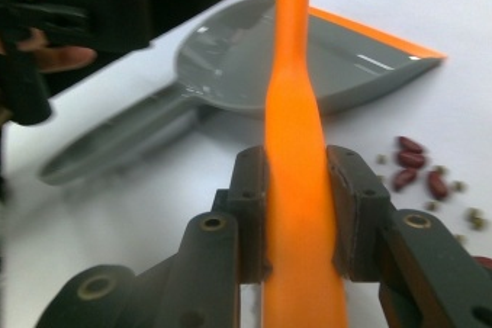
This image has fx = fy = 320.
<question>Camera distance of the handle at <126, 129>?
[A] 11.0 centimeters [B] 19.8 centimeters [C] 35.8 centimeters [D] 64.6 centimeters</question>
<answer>B</answer>
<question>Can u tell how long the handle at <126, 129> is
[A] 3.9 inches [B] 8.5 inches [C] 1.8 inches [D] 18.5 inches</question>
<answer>A</answer>
